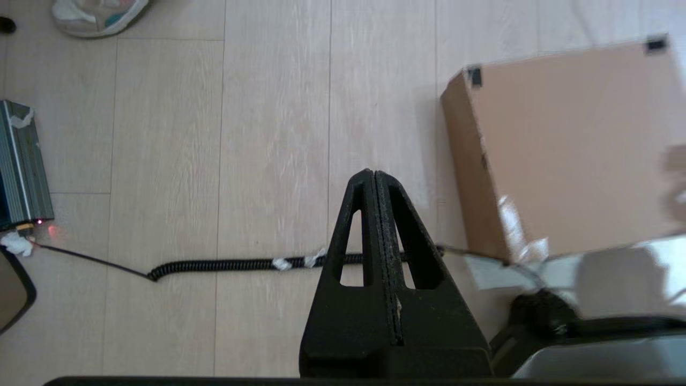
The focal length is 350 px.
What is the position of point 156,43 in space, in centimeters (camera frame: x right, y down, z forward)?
(-33.6, -27.9, 61.9)

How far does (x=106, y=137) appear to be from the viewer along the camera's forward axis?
1.980 feet

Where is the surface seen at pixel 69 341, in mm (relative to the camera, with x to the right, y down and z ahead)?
(-456, 239, 575)

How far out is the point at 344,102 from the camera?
2.063ft

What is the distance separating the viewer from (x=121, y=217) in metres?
0.60

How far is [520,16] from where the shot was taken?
652mm

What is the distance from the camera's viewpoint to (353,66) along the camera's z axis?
63.2cm

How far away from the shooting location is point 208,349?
1.896 ft

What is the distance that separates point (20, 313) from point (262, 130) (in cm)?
50.4

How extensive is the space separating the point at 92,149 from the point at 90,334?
31.4cm

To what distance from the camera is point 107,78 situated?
608 mm

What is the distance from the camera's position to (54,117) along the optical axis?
591 mm

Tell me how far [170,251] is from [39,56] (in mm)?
415

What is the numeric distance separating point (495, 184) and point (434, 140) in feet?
0.56

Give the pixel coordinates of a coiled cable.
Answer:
[225, 264]
